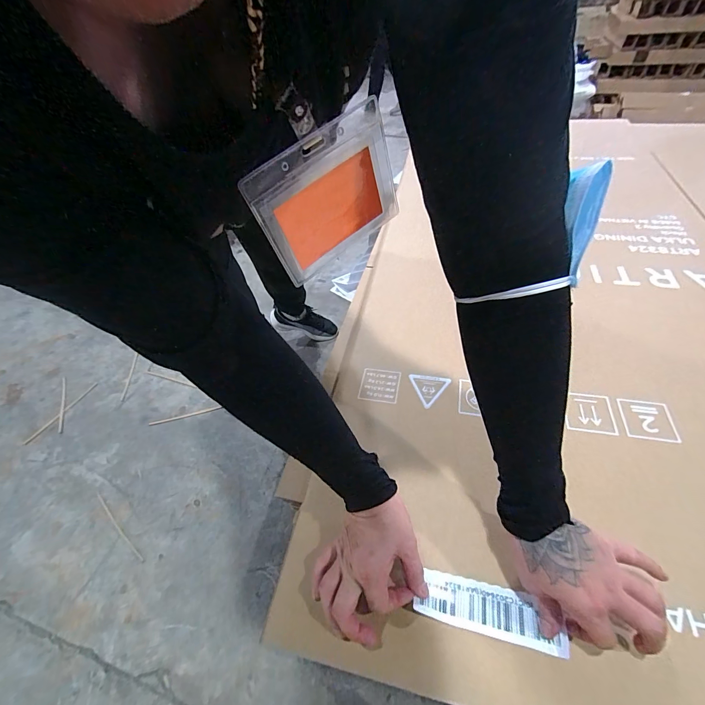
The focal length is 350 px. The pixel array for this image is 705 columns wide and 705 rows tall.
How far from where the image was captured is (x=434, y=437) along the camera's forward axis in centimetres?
49.8

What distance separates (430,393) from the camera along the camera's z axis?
546mm

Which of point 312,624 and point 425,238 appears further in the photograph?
point 425,238

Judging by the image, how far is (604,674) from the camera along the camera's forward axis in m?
0.320

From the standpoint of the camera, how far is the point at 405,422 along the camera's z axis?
0.521 m

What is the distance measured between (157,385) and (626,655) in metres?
1.324

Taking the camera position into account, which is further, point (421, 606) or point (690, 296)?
point (690, 296)

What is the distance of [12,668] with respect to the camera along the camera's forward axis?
0.727 meters

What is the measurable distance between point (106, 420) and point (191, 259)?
118.1 cm

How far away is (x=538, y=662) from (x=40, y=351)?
182.9cm

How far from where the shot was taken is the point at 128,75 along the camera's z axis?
21.2 centimetres

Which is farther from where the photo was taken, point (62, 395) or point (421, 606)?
point (62, 395)

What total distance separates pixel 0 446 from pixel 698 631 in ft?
5.497

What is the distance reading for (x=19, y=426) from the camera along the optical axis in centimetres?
117.6

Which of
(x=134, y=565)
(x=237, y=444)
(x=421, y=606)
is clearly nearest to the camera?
(x=421, y=606)

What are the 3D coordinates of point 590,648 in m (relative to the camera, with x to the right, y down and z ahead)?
(0.227, 0.283, 0.332)

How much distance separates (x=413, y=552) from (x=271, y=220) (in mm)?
354

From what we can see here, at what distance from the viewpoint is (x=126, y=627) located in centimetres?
75.5

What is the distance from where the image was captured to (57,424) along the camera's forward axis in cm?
117.6

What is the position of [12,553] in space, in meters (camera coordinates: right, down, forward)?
(-0.863, 0.511, 0.883)

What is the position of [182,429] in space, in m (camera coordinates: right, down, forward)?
(-0.541, 0.247, 1.110)

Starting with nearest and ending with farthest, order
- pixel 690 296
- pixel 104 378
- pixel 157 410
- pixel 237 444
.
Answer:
pixel 690 296 → pixel 237 444 → pixel 157 410 → pixel 104 378

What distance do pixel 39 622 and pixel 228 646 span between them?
0.453 m
